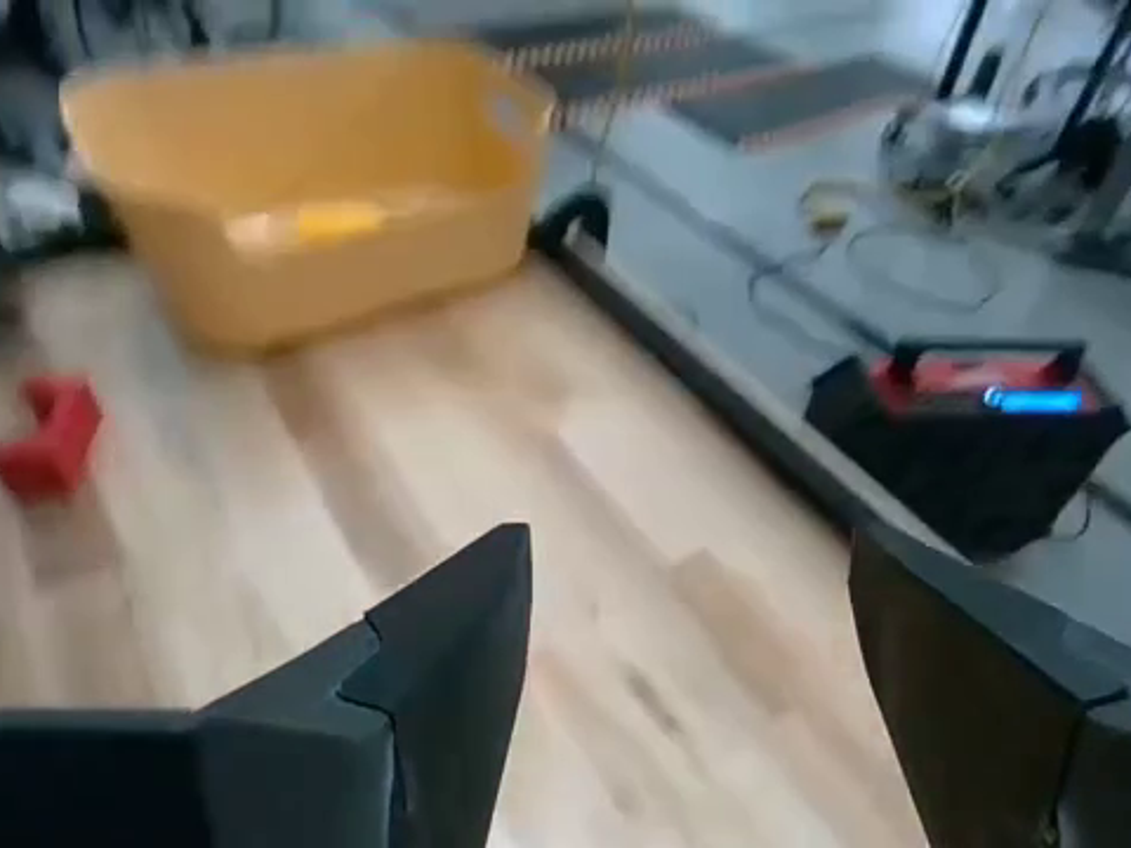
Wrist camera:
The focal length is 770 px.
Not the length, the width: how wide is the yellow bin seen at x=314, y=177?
approx. 25.2 cm

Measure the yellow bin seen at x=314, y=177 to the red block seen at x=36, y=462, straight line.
approx. 30.9 cm

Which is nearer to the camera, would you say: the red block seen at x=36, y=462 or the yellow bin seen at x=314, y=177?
the red block

